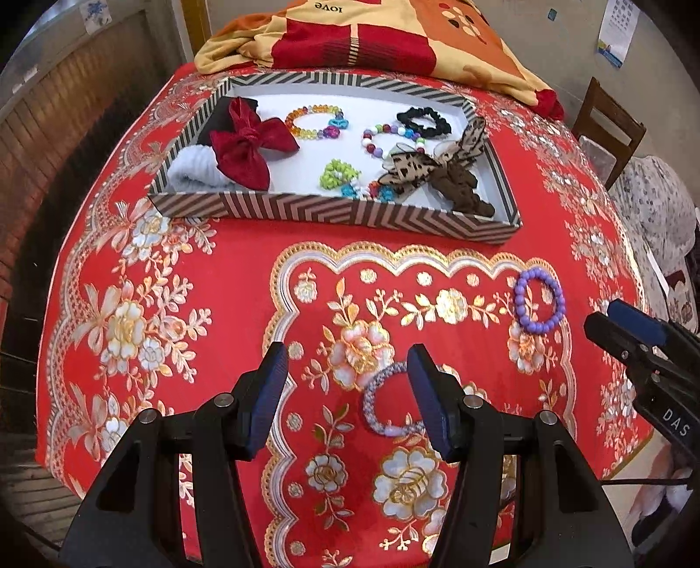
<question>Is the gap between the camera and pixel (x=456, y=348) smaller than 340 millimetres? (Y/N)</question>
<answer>Y.</answer>
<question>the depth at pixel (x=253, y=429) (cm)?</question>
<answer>Approx. 7.0 centimetres.</answer>
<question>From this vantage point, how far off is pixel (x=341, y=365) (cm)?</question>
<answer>Approx. 17.9 centimetres.</answer>
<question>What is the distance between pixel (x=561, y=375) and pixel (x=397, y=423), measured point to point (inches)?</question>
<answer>Approx. 6.6 inches.</answer>
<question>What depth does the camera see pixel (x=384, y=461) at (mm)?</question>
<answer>Approx. 155 millimetres.</answer>
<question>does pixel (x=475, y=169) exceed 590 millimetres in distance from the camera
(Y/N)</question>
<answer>N.</answer>
